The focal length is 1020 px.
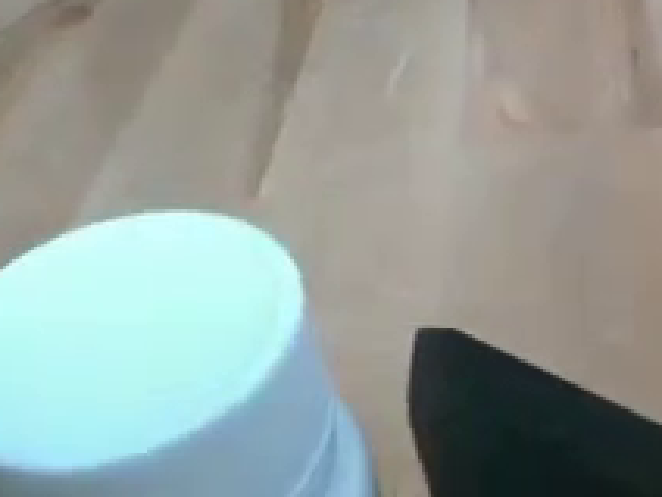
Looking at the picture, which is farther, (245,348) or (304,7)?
(304,7)

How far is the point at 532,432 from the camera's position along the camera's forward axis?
0.09 metres

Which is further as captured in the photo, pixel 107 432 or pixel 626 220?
pixel 626 220

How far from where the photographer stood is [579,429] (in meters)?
0.09

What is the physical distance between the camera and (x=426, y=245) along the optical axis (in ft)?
0.70

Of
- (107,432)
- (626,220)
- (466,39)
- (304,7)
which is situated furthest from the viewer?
(304,7)

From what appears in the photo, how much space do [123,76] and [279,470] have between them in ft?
0.81

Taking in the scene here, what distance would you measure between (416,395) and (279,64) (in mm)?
200

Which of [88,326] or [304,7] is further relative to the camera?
[304,7]

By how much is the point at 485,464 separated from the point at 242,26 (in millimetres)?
251

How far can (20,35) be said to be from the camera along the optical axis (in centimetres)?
36.6

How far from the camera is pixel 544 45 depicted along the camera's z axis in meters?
0.28

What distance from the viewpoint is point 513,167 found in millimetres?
232

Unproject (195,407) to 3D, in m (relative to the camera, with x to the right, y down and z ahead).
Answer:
(-0.011, 0.013, 0.083)

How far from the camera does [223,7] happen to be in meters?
0.35

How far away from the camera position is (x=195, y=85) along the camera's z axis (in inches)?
11.74

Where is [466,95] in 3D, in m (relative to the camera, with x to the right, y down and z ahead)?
(0.031, -0.038, 0.263)

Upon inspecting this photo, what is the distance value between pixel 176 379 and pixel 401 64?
0.684ft

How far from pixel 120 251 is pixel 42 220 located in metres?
0.16

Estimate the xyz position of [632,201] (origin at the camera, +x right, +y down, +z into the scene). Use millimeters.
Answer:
(56, -9, 214)

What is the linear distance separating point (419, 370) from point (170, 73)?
0.22 metres

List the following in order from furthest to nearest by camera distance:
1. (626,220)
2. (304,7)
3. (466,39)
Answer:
(304,7), (466,39), (626,220)

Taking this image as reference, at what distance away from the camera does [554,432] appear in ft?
0.28
